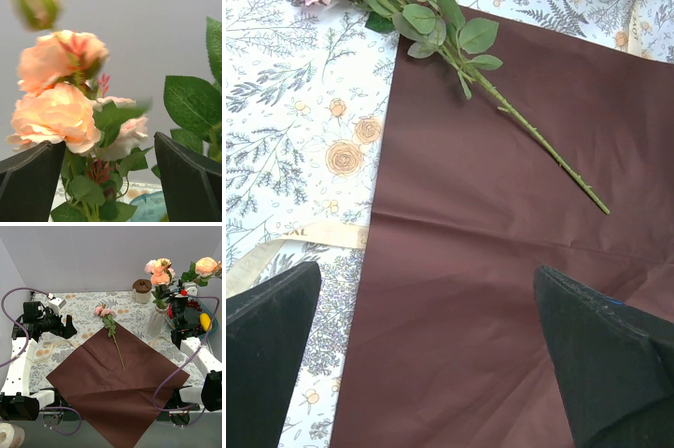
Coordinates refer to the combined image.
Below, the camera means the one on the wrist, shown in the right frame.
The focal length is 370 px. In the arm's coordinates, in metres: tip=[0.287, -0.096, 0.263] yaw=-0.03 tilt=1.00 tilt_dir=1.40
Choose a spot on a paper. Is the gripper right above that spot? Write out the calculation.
Paper: at (510, 186)
Going straight down, the gripper lands at: (377, 268)
Gap right in the picture ≈ 0.150 m
Gap up in the picture ≈ 0.094 m
Picture right, in the arm's axes = (cos(yaw), sin(yaw)) = (cos(-0.03), sin(-0.03)) = (1.000, -0.030)
Picture up, in the arm's axes = (-sin(yaw), cos(yaw)) = (0.030, 1.000)
Move = gap right × picture right + gap up × picture up = 0.150 × (1.000, -0.030) + 0.094 × (0.030, 1.000) = (0.153, 0.089) m
New position = tip + move = (0.287, -0.096) + (0.153, 0.089) = (0.440, -0.007) m
Length of the move = √(0.153² + 0.089²) = 0.177 m
Lined up (within 0.02 m)? 0.177 ≥ 0.02, so no
